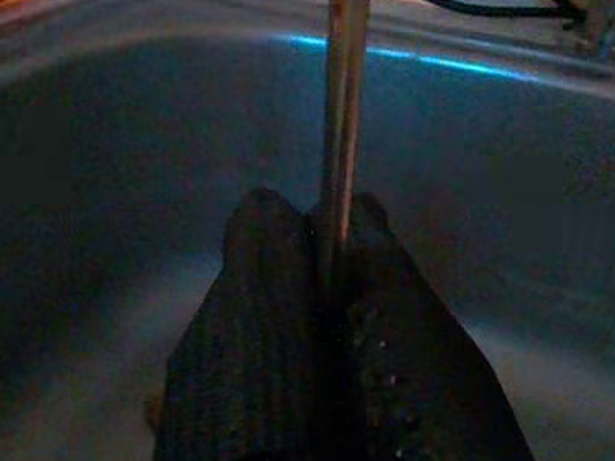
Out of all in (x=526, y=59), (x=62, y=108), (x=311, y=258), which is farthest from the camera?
(x=526, y=59)

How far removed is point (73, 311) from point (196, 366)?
263 mm

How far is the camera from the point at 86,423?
0.30 metres

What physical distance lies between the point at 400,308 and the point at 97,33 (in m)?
0.27

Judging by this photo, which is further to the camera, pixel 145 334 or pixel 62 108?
pixel 145 334

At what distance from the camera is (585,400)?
355 mm

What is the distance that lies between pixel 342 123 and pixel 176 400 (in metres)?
0.04

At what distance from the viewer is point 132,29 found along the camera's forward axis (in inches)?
11.68

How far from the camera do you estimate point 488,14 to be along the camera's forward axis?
0.35m

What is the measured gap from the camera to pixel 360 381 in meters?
0.07

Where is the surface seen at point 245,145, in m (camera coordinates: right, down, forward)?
(-0.034, -0.047, 0.333)

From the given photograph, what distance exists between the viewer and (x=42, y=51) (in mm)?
261

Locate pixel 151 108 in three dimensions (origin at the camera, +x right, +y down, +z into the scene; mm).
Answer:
(-79, -61, 303)

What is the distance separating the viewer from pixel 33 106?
25.1cm

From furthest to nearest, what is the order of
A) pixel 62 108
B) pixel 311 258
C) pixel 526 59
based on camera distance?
1. pixel 526 59
2. pixel 62 108
3. pixel 311 258

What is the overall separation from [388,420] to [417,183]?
279 millimetres

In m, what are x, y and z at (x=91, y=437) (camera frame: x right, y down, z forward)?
(-0.102, 0.097, 0.295)

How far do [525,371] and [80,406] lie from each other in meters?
0.24

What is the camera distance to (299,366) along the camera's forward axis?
6.3cm

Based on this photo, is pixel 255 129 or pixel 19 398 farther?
pixel 255 129

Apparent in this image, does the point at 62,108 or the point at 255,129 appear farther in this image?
the point at 255,129

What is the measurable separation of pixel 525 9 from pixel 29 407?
0.33m

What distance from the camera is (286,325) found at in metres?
0.07
